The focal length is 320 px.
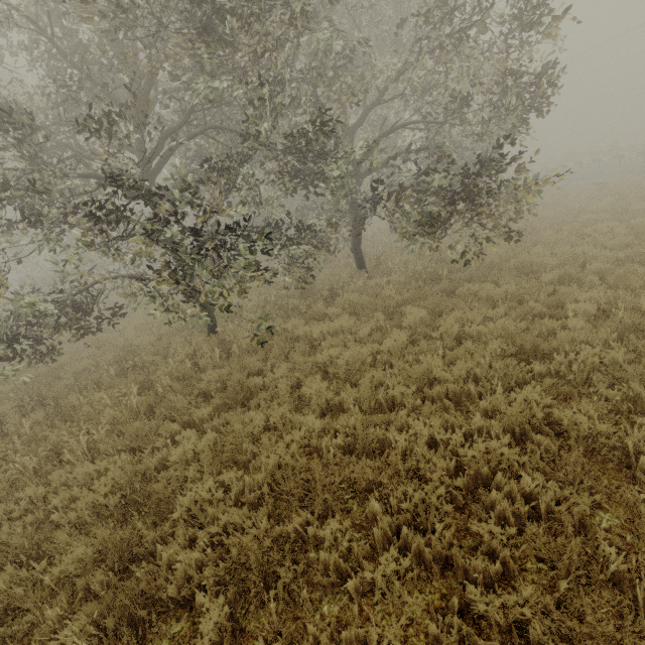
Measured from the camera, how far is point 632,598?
8.71ft

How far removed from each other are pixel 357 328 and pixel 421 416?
3.73 m

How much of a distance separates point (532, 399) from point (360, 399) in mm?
2579

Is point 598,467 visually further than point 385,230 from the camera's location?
No

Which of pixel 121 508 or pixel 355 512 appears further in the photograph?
pixel 121 508

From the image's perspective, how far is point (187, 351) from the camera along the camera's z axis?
9102mm

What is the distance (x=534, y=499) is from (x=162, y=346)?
10.1 meters

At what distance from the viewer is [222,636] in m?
3.08

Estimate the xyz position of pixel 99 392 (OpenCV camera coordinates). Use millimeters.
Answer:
(-5513, 1730, 7965)

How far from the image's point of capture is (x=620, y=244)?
9.28 meters

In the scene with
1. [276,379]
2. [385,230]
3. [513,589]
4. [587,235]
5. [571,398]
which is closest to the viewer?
[513,589]

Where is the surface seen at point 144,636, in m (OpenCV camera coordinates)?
(-1.79, 3.15, 3.24)

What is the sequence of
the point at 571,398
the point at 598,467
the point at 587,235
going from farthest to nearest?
the point at 587,235 > the point at 571,398 > the point at 598,467

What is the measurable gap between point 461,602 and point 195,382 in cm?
596

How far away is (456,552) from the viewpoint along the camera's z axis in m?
3.01

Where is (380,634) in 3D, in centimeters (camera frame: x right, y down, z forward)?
(51, 276, 286)

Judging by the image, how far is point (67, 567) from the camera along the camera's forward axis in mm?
3693

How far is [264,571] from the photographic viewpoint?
11.0 ft

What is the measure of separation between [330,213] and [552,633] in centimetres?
1546

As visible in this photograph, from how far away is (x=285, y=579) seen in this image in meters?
3.07

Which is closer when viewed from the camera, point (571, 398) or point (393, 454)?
point (393, 454)

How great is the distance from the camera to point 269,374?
7.00 metres
